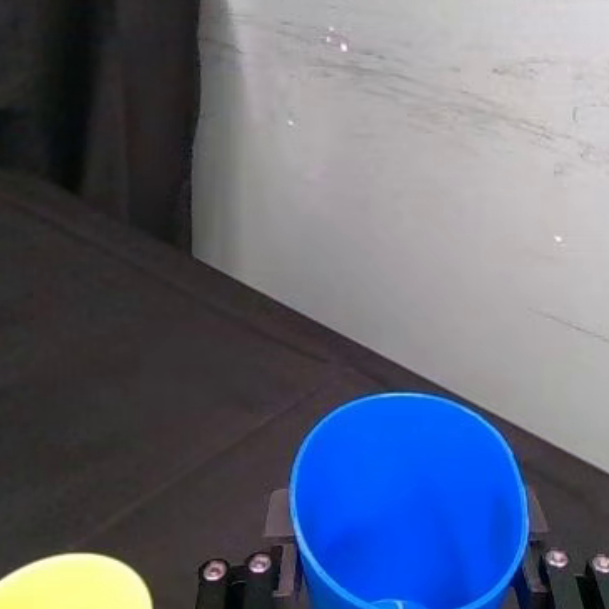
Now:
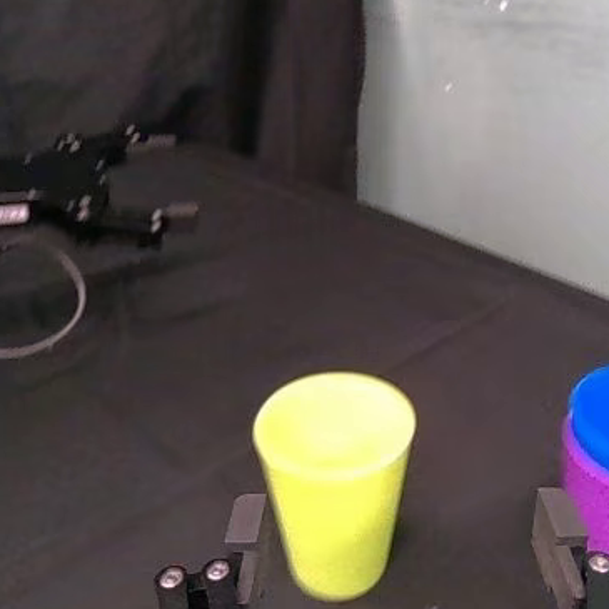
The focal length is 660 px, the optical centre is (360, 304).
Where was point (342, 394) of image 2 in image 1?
[80, 576]
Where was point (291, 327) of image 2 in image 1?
[78, 424]
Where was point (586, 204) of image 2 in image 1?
[424, 254]
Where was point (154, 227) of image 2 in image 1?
out of view
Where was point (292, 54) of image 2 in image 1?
[122, 78]
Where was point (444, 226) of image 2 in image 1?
[288, 264]
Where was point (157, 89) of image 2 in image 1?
out of view
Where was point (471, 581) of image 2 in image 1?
out of view
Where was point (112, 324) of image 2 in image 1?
out of view
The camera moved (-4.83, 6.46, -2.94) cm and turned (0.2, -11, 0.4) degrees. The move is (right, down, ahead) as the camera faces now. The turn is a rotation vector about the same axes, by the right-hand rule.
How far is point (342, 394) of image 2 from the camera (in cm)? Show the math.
Match in image 1: (80, 576)
Lens distortion: small
Corrected for the turn = (80, 576) rotated by (-0.2, 11, -0.4) degrees = (221, 564)
Parallax in y = 564 - 394 = 170 px
Pixels from centre = 564 - 304 = 260 px
Depth = (focal length × move down - pixels from centre × move ahead) / parallax = (660 × 6.46 - 260 × (-2.94)) / 170 = (4263.6 - (-764.4)) / 170 = 5028 / 170 = 29.6 cm
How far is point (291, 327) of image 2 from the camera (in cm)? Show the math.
Match in image 1: (78, 424)
Lens distortion: small
Corrected for the turn = (78, 424) rotated by (-0.2, 11, -0.4) degrees = (219, 421)
Parallax in y = 421 - 327 = 94 px
Pixels from centre = 421 - 304 = 117 px
Depth = (focal length × move down - pixels from centre × move ahead) / parallax = (660 × 6.46 - 117 × (-2.94)) / 94 = (4263.6 - (-343.98)) / 94 = 4607.58 / 94 = 49.0 cm
